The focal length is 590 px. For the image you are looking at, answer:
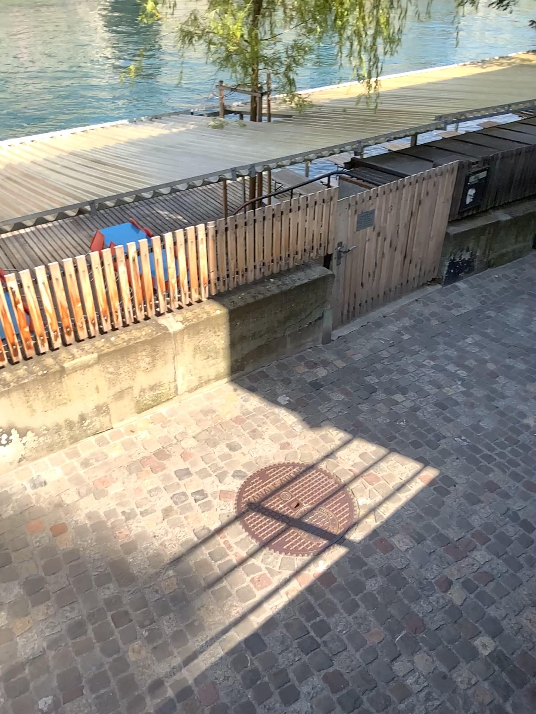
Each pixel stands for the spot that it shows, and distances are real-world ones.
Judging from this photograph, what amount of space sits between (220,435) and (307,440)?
0.60 meters

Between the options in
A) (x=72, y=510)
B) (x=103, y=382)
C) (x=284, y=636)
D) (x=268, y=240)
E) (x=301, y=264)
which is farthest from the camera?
(x=301, y=264)

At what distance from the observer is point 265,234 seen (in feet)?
14.0

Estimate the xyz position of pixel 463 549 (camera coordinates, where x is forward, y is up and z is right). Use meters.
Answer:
(3.34, -1.10, 1.09)

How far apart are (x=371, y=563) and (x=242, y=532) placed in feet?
2.41

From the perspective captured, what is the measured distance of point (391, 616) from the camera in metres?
2.97

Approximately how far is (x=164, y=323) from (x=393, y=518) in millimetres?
1895

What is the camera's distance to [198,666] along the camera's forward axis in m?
2.74

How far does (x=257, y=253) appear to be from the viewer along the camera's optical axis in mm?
4289

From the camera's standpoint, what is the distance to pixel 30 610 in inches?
116

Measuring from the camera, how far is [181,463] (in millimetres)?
3850

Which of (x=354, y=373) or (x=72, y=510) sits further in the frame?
(x=354, y=373)

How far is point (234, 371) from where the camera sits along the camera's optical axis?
4.61m

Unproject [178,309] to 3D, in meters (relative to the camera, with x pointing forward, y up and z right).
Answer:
(3.99, 0.31, -0.61)

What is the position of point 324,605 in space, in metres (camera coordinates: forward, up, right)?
(3.02, -1.27, 0.28)

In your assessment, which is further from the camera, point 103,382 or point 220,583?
point 103,382

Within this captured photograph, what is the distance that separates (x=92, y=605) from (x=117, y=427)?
52.4 inches

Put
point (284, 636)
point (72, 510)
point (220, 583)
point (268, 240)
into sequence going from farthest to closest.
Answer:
point (268, 240)
point (72, 510)
point (220, 583)
point (284, 636)

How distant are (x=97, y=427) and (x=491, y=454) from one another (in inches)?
105

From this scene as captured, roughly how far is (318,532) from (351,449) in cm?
77

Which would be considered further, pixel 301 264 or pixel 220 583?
pixel 301 264

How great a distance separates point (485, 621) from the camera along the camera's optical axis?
9.69 ft

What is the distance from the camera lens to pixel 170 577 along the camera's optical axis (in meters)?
3.13
